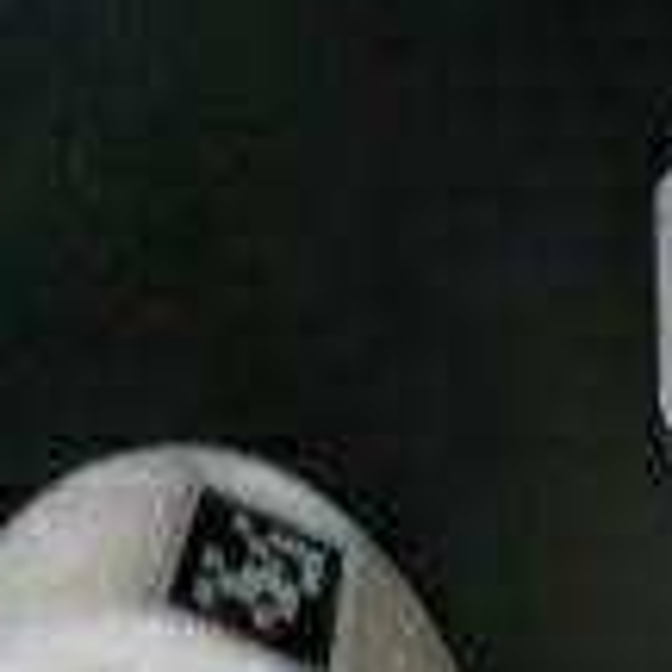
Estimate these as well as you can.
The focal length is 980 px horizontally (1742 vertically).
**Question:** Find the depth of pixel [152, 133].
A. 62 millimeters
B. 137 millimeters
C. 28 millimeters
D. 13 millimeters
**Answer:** B.

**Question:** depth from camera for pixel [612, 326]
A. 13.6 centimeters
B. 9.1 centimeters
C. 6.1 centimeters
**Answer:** A.

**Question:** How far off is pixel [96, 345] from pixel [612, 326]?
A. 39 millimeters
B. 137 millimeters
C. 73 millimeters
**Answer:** C.

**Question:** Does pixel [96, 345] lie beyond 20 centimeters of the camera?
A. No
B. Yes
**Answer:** A.

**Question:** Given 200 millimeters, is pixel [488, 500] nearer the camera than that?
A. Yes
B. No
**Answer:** A.

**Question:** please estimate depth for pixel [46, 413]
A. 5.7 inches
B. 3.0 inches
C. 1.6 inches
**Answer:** A.

